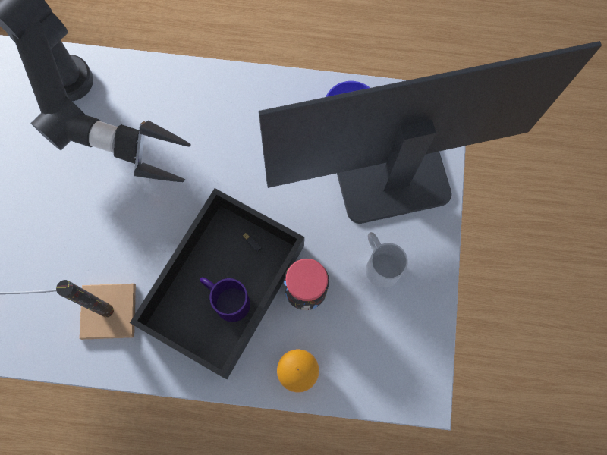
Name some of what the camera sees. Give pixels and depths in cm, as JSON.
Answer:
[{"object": "mug", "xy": [228, 299], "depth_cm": 129.9}, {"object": "monitor", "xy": [410, 130], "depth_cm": 110.4}]

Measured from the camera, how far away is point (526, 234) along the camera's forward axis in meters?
2.274

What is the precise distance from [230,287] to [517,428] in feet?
4.159

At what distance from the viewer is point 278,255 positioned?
1328mm

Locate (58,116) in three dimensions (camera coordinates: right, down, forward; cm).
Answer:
(-45.6, -20.7, 123.8)

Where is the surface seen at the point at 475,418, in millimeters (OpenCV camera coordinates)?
(546, 608, 2110)

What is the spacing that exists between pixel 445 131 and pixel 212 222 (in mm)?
491

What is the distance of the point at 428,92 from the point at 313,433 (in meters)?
1.391

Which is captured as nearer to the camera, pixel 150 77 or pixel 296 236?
pixel 296 236

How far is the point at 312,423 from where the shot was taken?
2099 mm

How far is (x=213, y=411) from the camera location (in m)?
2.105

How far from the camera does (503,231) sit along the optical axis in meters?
2.276

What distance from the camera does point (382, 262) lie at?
4.352 ft

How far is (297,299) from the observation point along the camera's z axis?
3.979 ft

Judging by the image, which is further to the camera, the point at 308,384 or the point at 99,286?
the point at 99,286

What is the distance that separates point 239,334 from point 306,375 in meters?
0.166

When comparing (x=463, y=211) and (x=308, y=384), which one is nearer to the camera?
(x=308, y=384)

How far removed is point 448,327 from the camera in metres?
1.298
